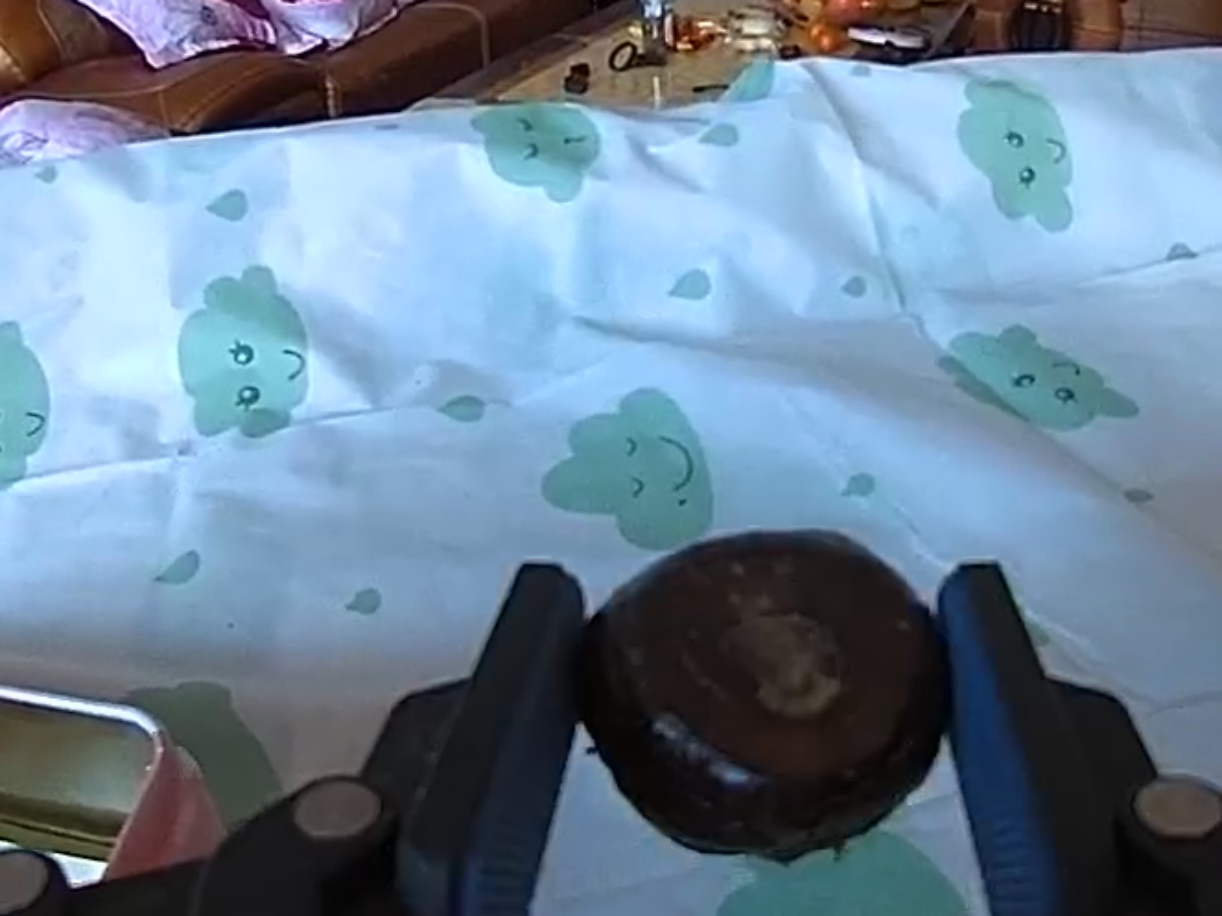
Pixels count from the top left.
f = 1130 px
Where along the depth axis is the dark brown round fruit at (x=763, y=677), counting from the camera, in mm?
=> 106
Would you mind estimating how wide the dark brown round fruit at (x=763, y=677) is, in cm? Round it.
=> 4
